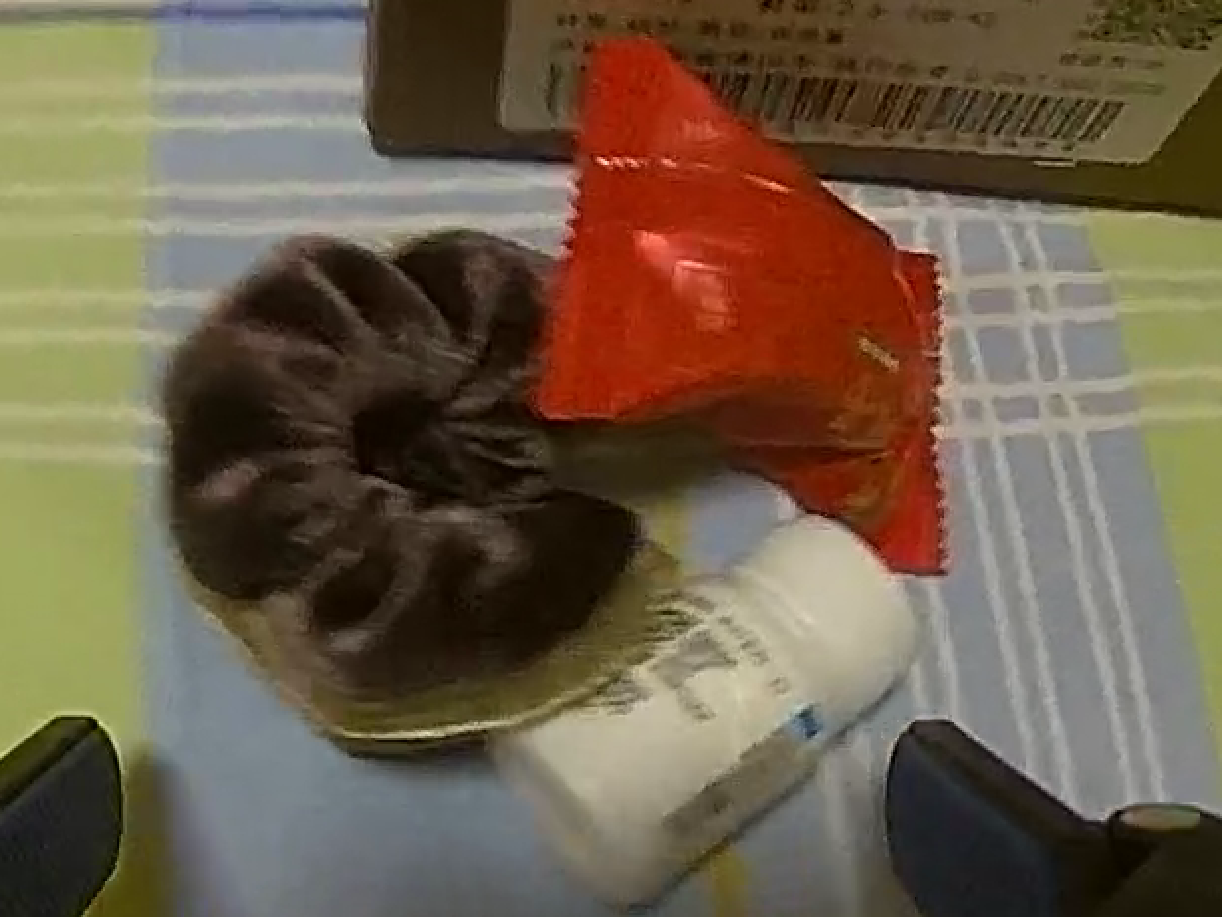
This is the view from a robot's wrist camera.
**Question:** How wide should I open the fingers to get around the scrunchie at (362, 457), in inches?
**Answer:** I'd estimate 1.7in.

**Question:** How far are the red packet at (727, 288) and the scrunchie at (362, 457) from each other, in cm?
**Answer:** Estimated: 4.6cm.

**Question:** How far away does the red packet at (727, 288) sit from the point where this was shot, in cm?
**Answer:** 17.0cm or so.

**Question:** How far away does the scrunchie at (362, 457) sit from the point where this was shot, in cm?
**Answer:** The scrunchie at (362, 457) sits about 15.9cm away.

